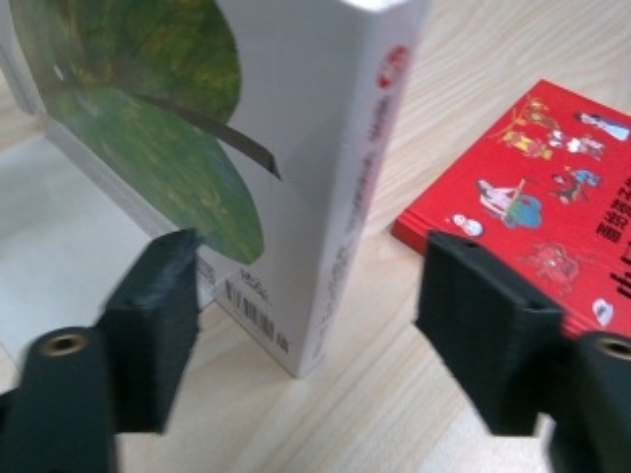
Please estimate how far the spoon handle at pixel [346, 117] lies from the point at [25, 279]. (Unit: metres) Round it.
Not found
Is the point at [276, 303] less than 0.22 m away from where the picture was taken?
Yes
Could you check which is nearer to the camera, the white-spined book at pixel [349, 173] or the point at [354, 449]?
The white-spined book at pixel [349, 173]
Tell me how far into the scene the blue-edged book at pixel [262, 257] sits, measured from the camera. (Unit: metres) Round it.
Blue-edged book not visible
